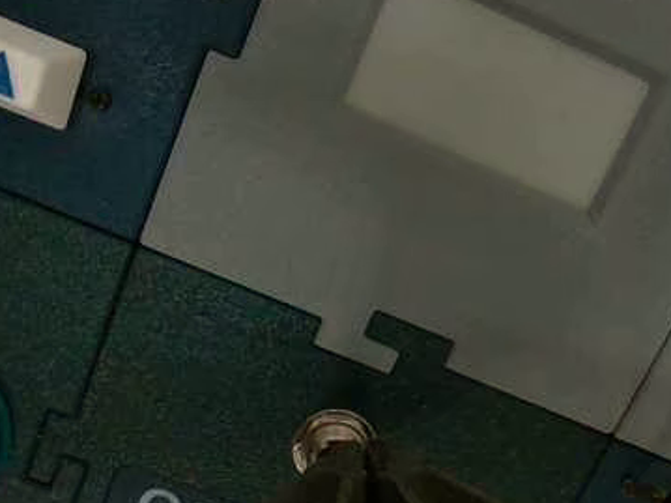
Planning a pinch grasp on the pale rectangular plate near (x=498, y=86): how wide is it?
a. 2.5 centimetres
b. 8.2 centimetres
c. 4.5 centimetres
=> a. 2.5 centimetres
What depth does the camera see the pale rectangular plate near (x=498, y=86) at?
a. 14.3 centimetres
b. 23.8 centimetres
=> a. 14.3 centimetres
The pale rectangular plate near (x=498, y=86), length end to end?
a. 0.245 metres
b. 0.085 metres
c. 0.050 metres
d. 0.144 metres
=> c. 0.050 metres
